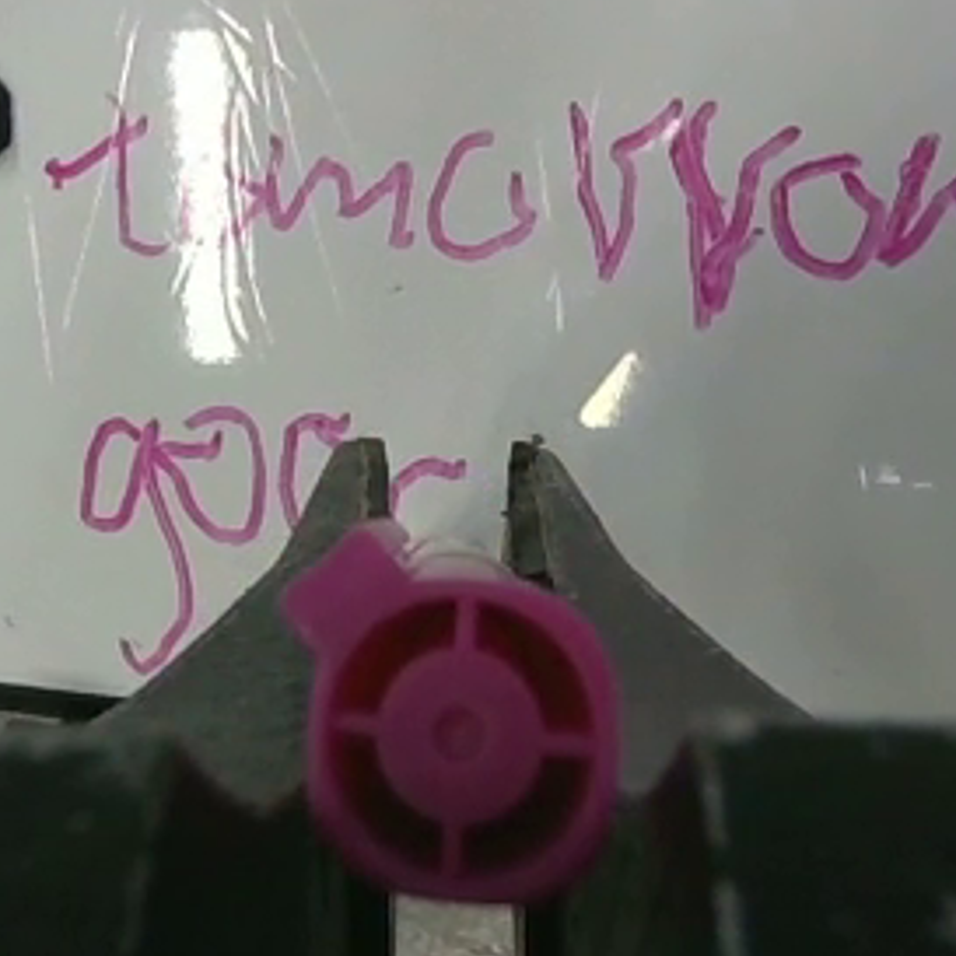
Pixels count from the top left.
Question: is the magenta end cap at (463, 737) more than 0.03 m across
Answer: No

Question: Does the whiteboard at (884, 15) need moving right or left to be centred horizontally in the frame?
Answer: Left

Question: To bring the magenta end cap at (463, 737) to the whiteboard at (884, 15), is the motion to the right or to the left in the image?
Answer: Right

Question: Seen from the camera, does the magenta end cap at (463, 737) have to move closer or farther to get over to the whiteboard at (884, 15)?
Answer: Farther

Question: Answer up or down. In the frame, which way is the whiteboard at (884, 15) from the magenta end cap at (463, 737)?
Answer: Up

